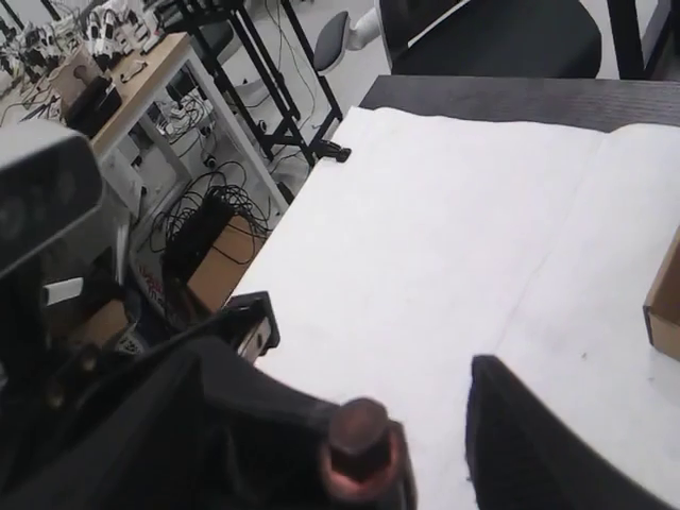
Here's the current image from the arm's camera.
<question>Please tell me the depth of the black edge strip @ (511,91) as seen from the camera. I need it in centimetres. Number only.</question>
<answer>60</answer>
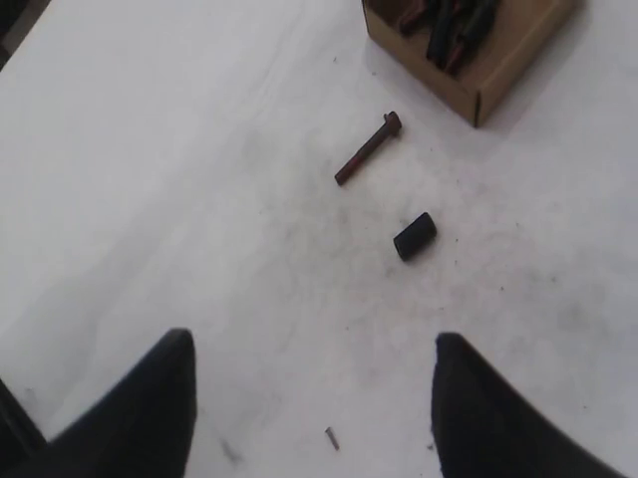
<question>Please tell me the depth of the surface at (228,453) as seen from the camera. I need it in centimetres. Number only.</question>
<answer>36</answer>
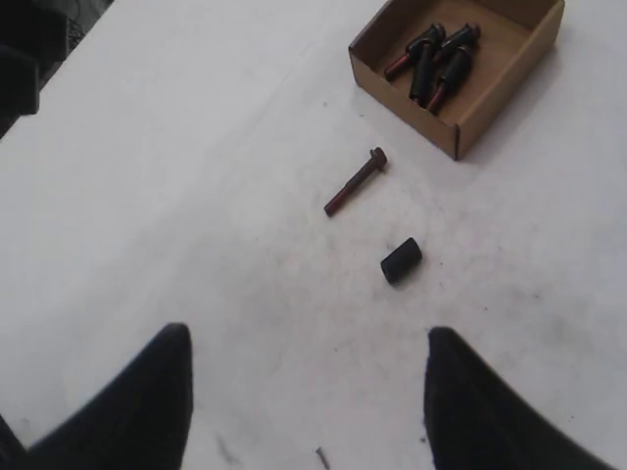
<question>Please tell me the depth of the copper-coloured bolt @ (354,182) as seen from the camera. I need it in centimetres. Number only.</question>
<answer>43</answer>
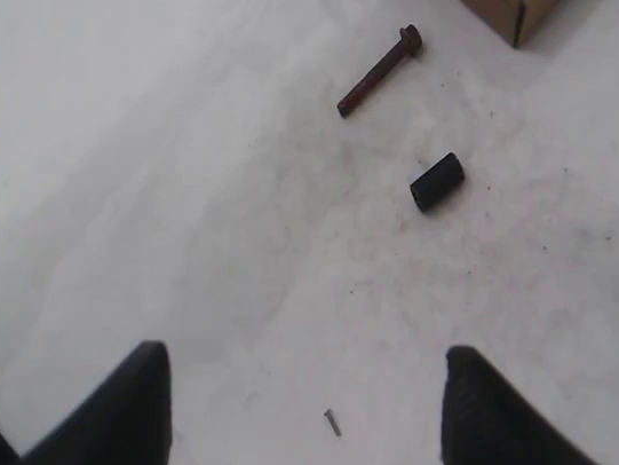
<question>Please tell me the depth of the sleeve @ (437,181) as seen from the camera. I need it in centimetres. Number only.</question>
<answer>32</answer>
